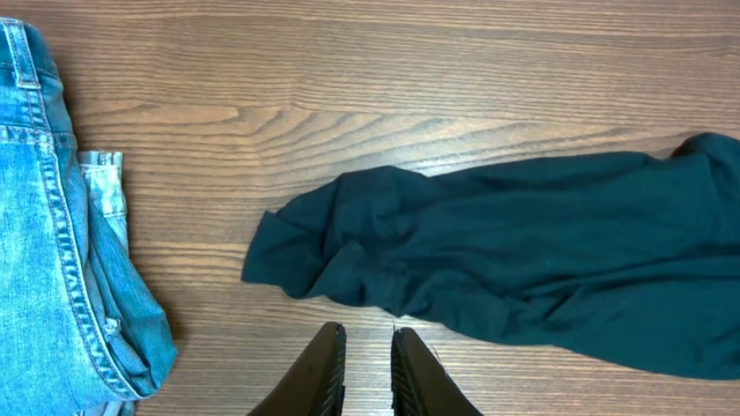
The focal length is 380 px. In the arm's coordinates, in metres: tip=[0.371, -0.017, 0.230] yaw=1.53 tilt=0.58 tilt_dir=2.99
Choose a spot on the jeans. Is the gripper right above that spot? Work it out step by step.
Jeans: at (88, 351)
Going straight down, the gripper lands at: (348, 279)
Offset right in the image ≈ -0.172 m
Offset up in the image ≈ -0.046 m
Image right, in the arm's axes = (cos(yaw), sin(yaw)) = (cos(1.53), sin(1.53)) = (0.041, 0.999)
Image up, in the arm's axes = (-sin(yaw), cos(yaw)) = (-0.999, 0.041)
Move = offset right * image right + offset up * image up = -0.172 * (0.041, 0.999) + (-0.046) * (-0.999, 0.041) = (0.039, -0.174) m
Goal = tip + move = (0.371, -0.017) + (0.039, -0.174) = (0.410, -0.191) m
Length of the move = sqrt(0.039^2 + (-0.174)^2) = 0.178 m
Lined up (within 0.02 m)? 0.178 >= 0.02, so no
